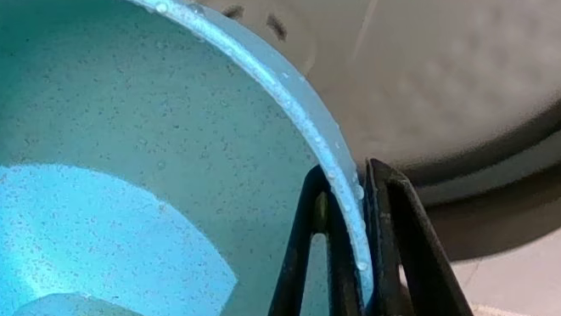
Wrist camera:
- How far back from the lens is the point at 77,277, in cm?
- roughly 17.9 centimetres
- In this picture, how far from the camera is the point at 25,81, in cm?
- roughly 15.1 centimetres
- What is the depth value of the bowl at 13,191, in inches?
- roughly 6.7 inches
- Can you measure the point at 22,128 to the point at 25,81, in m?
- roughly 0.017 metres
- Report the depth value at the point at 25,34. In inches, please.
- roughly 5.4 inches
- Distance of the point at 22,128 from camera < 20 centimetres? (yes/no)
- yes
